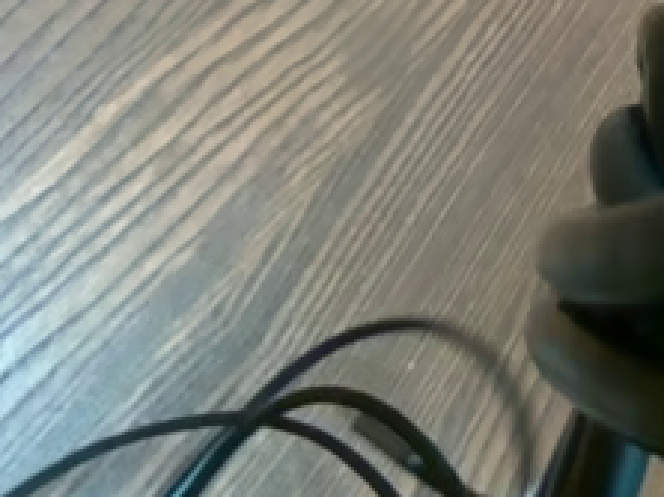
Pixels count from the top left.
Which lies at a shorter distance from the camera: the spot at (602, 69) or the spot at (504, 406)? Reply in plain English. Of the spot at (602, 69) and the spot at (504, 406), the shallower in depth is the spot at (504, 406).
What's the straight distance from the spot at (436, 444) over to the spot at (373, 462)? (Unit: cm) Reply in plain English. Going straight from the spot at (436, 444) to the spot at (373, 462) covers 2.6 centimetres.
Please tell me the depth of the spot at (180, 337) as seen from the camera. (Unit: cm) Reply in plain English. By my estimate, the spot at (180, 337) is 34.1 centimetres from the camera.
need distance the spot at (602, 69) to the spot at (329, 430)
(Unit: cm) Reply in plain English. Measured point to point, the spot at (602, 69) and the spot at (329, 430) are 21.4 centimetres apart.
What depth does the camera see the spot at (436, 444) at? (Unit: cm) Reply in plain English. The camera sees the spot at (436, 444) at a depth of 36.1 centimetres.
